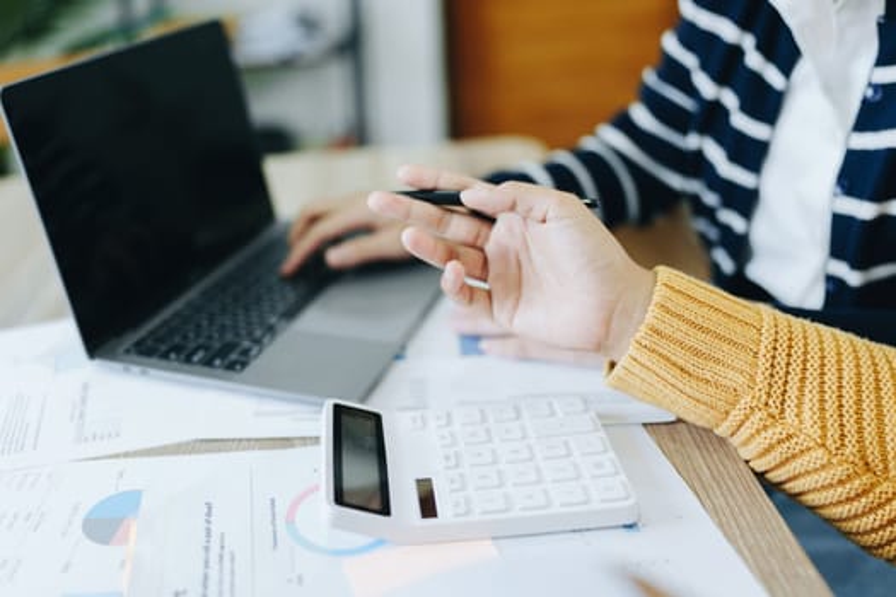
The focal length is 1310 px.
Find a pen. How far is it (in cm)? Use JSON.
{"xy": [456, 202], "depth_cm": 83.8}
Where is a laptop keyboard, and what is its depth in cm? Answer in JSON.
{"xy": [234, 314], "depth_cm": 93.4}
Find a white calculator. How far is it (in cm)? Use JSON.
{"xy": [473, 471], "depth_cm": 73.9}
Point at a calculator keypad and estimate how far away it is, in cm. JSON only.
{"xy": [521, 457], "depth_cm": 74.8}
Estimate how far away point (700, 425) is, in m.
0.785
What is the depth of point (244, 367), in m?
0.854
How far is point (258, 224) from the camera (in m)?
1.081
